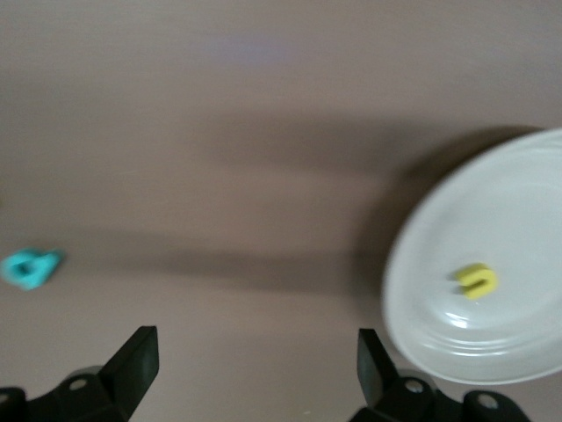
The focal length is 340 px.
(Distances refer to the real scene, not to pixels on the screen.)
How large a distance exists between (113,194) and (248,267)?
0.100m

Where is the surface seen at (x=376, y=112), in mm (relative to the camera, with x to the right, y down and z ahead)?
(56, -60, 203)

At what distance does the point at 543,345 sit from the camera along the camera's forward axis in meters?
0.268

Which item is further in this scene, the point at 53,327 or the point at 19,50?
the point at 53,327

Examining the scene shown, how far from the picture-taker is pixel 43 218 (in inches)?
8.59

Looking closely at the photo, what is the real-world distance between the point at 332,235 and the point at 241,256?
6.5cm

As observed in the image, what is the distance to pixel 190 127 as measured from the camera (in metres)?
0.201

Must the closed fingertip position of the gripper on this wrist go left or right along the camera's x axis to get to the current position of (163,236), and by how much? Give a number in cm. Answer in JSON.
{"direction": "left", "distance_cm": 6.9}

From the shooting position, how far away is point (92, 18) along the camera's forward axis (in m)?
0.176

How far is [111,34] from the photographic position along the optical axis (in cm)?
18.0

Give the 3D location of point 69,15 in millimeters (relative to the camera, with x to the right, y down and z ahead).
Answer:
(-111, -103, 176)

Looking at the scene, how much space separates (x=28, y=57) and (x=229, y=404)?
290mm

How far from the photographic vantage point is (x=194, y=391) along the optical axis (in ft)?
0.938

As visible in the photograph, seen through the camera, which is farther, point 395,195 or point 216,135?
point 395,195

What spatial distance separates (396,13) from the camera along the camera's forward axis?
0.183 m

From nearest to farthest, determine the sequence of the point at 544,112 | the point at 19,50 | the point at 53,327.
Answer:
the point at 19,50 < the point at 544,112 < the point at 53,327

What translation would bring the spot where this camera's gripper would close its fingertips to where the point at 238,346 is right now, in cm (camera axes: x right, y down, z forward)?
(-2.5, 4.7, 10.5)

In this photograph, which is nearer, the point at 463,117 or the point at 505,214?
the point at 463,117

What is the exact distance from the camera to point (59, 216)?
0.716 feet

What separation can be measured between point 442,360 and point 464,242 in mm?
100

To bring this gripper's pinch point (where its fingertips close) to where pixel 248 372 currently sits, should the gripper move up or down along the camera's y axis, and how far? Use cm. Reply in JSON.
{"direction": "down", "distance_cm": 7.3}

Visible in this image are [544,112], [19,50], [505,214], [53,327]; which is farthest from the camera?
[53,327]

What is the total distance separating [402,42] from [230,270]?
179 mm

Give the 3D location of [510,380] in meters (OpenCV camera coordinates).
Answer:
(0.177, 0.131, 0.262)

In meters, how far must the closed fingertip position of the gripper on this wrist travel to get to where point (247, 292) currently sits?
0.086

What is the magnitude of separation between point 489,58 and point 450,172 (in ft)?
0.225

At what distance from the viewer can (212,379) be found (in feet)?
0.923
